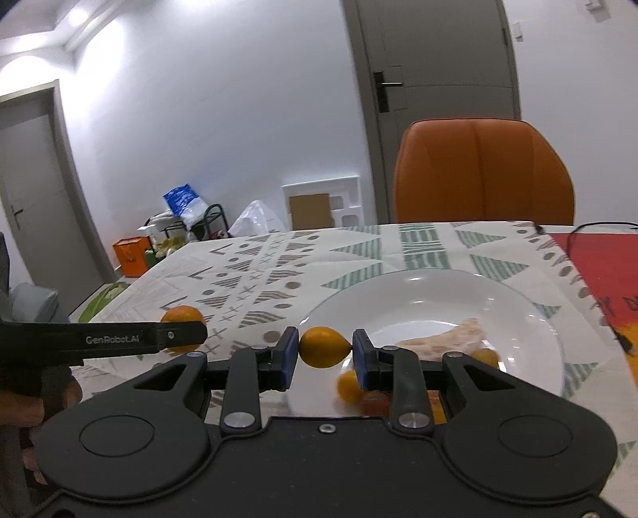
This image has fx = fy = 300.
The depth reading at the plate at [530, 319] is 19.9 centimeters.
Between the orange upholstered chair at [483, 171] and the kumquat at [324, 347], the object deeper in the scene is the orange upholstered chair.
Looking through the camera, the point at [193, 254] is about 54.0 centimeters away.
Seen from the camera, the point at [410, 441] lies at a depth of 5.0 centimeters.
